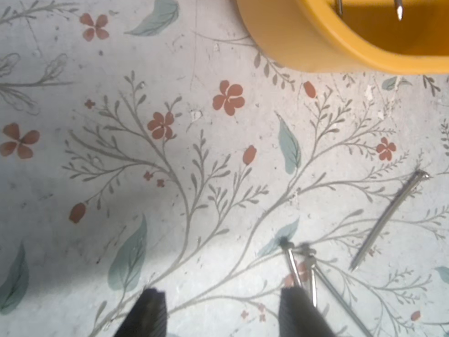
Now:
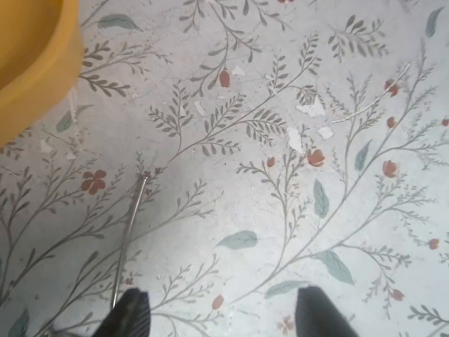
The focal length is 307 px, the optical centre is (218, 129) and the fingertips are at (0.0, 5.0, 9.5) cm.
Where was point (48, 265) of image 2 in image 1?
[327, 194]
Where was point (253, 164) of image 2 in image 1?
out of view
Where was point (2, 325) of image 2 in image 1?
[276, 220]
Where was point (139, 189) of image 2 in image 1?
[410, 181]
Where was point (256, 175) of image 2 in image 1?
out of view
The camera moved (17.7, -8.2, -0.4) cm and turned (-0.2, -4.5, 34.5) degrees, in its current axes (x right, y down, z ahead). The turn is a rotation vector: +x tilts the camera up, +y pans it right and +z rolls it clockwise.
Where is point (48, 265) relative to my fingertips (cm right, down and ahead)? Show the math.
Match in image 1: (327, 194)
Lens distortion: small
Corrected for the turn = (327, 194) rotated by (0.2, 4.5, -34.5) degrees = (372, 112)
Parallax in x = 372 - 48 = 324 px
Pixels from centre = 372 - 218 = 154 px
Depth = (focal length × move right - pixels from centre × move ahead) / parallax = (307 × 17.7 - 154 × (-0.4)) / 324 = (5433.9 - (-61.6)) / 324 = 5495.5 / 324 = 17.0 cm
Right of the camera ≈ -9.5 cm
Down from the camera ≈ 7.0 cm
From the fingertips = (right, down, depth) - fingertips = (-9.5, 7.0, 17.0) - (0.0, 5.0, 9.5) = (-9.5, 2.0, 7.5) cm
Would closing now pinch that exact spot? no
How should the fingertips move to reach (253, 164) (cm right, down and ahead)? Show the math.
Match in image 1: out of view, so can't triangulate
Estimated depth ≈ 20.2 cm
Right of the camera = (x - centre x) × depth / focal length = (253 - 218) × 20.2 / 307 = 2.3 cm
Down from the camera = (y - centre y) × depth / focal length = (164 - 129) × 20.2 / 307 = 2.3 cm
From the fingertips = (right, down, depth) - fingertips = (2.3, 2.3, 20.2) - (0.0, 5.0, 9.5) = (2.3, -2.7, 10.7) cm
Would closing now pinch that exact spot? no
